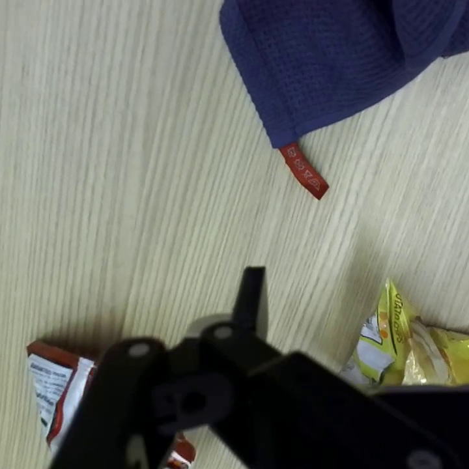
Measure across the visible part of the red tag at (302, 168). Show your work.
Actual size ≈ 4.0 cm
Edge pixels: (285, 145), (322, 195)
Apparent size = √((322 - 285)² + (195 - 145)²) = 62 px
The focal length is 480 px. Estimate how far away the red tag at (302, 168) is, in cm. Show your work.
Distance = focal length × actual size / apparent size = 480 × 4.0 / 62 = 31.0 cm
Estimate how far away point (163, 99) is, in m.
0.295
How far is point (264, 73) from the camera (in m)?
0.281
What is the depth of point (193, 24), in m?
0.280
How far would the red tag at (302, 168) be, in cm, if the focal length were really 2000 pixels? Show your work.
Distance = focal length × actual size / apparent size = 2000 × 4.0 / 62 = 129.0 cm
